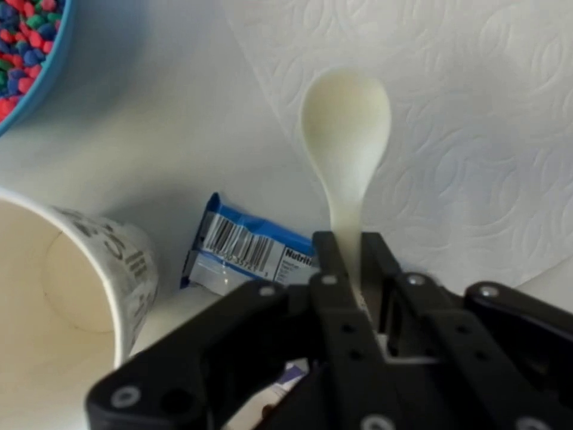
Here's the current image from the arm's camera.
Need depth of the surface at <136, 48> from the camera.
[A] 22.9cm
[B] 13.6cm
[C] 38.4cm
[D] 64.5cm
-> A
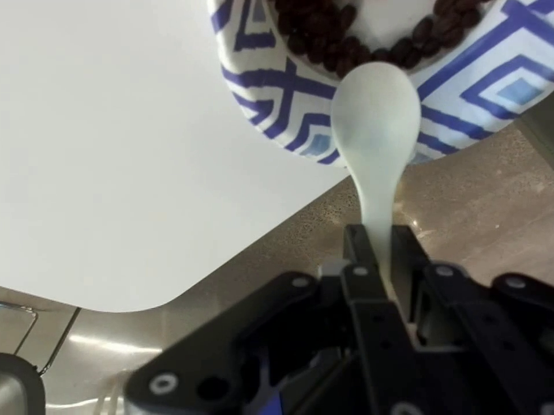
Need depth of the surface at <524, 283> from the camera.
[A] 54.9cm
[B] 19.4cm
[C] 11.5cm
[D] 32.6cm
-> C
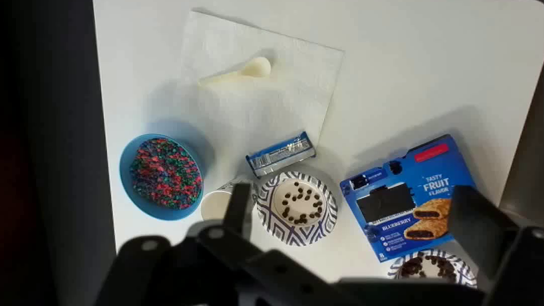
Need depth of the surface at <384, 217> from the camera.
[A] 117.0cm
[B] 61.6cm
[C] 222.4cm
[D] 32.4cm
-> B
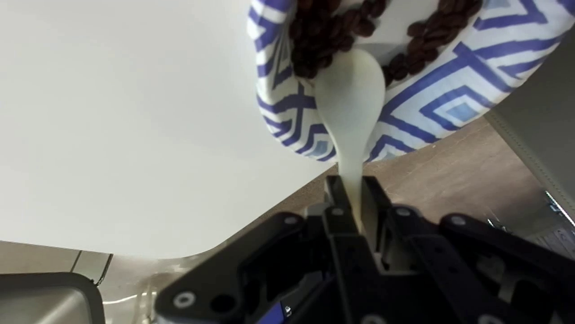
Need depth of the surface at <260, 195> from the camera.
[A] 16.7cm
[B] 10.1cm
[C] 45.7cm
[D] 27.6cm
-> D
